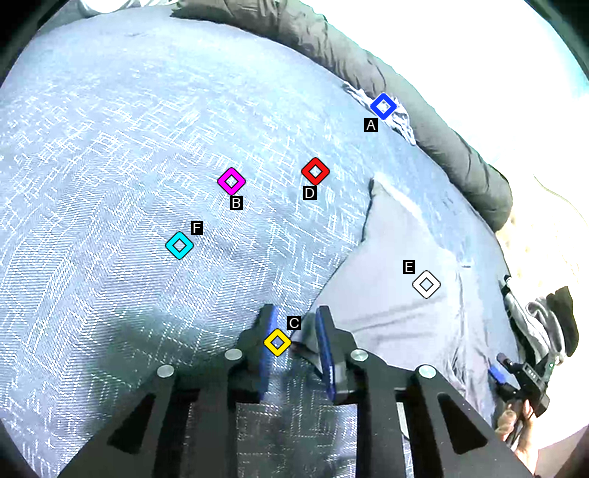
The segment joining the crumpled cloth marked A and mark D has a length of 25 inches.
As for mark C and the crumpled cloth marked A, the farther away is the crumpled cloth marked A.
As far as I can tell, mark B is 5 inches from the camera.
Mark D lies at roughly 8 inches from the camera.
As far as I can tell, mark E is 9 inches from the camera.
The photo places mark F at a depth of 4 inches.
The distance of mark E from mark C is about 8 inches.
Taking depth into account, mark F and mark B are 2 inches apart.
